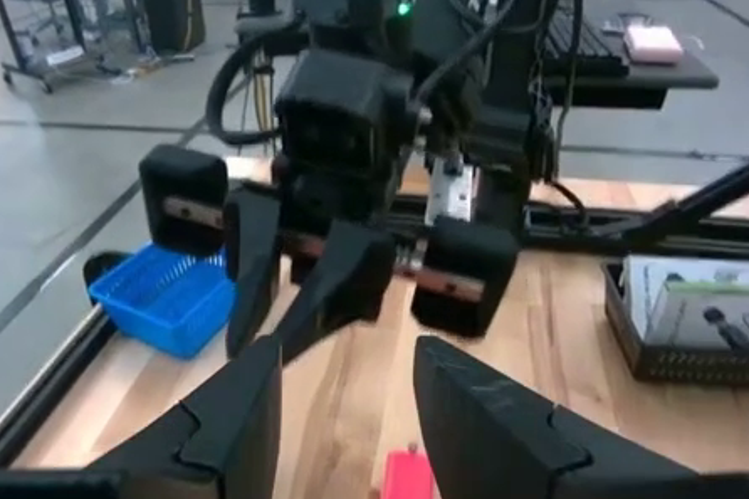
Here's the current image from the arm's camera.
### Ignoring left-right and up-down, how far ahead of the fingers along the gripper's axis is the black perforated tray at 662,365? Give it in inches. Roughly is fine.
11

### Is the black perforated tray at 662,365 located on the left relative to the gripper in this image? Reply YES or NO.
NO

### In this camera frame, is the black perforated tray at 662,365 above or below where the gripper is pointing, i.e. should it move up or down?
down

